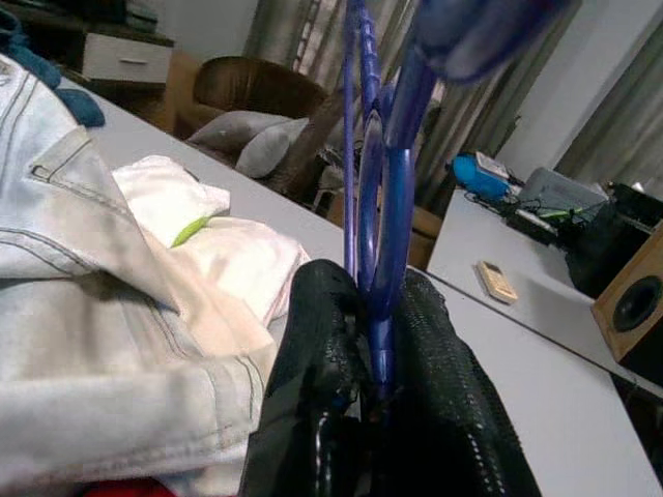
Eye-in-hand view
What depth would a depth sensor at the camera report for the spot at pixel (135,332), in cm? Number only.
22.3

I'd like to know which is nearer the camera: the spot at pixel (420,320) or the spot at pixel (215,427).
spot at pixel (420,320)

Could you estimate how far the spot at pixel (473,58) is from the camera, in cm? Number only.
4.6

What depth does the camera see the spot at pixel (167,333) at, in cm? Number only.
23.7

